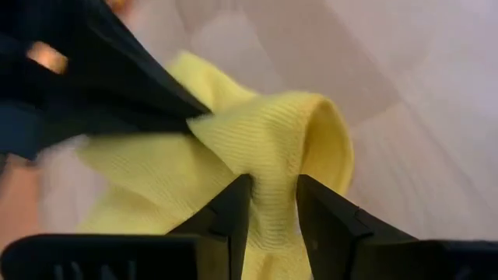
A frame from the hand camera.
1. Quick one: in the hand's frame, is the yellow cloth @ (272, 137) up or down from the tool line, and how far, in inches?
It's 0.8 in up.
